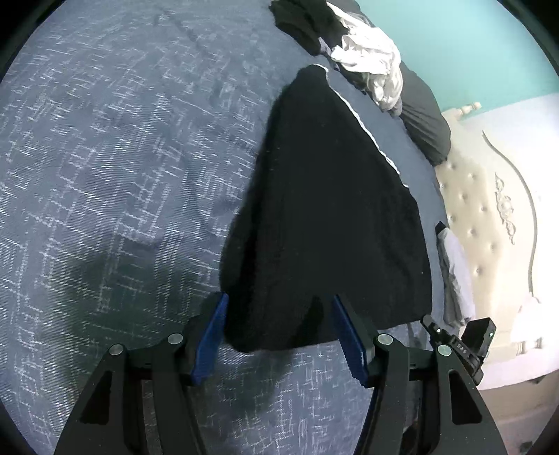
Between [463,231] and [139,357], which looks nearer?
[139,357]

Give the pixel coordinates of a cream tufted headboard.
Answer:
[489, 209]

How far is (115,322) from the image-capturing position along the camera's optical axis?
0.073m

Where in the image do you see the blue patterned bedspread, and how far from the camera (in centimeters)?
[122, 157], 8.4 centimeters

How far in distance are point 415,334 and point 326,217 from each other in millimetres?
323

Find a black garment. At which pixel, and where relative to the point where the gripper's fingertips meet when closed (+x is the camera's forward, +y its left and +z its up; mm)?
(332, 217), offset (45, -45, 53)

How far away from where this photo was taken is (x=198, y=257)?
11.4 cm

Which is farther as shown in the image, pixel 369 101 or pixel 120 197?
pixel 369 101

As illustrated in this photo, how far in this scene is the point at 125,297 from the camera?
80 mm

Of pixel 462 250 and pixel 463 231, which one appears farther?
pixel 463 231

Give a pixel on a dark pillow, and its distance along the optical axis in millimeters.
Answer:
(423, 118), 675 millimeters

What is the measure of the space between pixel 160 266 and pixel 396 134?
2.426 ft

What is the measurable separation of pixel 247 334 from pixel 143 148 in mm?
115

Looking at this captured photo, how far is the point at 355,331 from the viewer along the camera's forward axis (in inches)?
3.14

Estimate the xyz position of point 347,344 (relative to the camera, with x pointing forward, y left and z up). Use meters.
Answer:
(0.085, -0.031, -0.047)

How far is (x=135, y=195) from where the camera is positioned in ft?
0.298

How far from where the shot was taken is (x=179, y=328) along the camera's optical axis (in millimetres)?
97

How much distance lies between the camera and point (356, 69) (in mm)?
380

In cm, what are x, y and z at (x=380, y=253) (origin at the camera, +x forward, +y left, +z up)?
(23.0, -11.8, -1.7)

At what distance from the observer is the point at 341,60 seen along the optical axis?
13.80 inches

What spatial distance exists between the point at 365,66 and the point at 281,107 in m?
0.436
